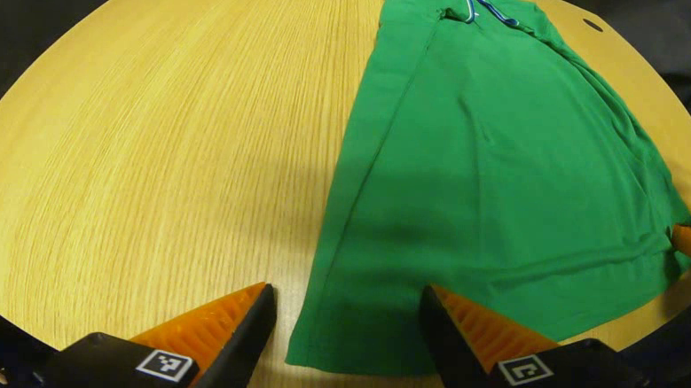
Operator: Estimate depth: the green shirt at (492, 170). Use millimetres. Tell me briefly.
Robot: 160 mm.
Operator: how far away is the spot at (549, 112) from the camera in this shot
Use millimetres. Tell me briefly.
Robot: I'd say 181 mm.
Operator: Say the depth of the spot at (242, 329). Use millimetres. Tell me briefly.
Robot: It's roughly 85 mm from the lens.
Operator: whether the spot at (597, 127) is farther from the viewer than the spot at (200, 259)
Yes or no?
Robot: yes
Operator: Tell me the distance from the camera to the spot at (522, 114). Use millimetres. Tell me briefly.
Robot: It's roughly 179 mm from the lens.
